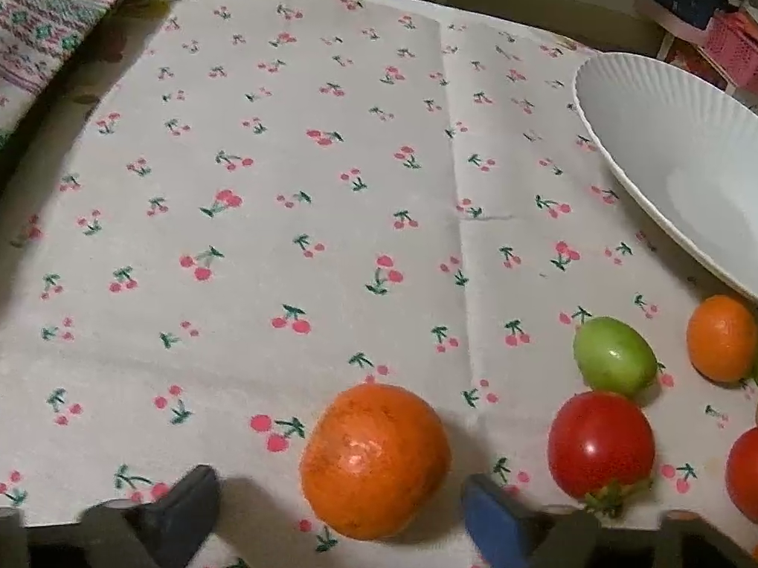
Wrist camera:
How wide does the large orange located at column 373, row 459 measure? Answer: 3.6 centimetres
Distance of the cherry-print tablecloth located at column 283, row 157 from the lens? Answer: 24.5 centimetres
Work out how far the large orange located at column 373, row 459 is from the camera's viewpoint. Answer: 13.5 centimetres
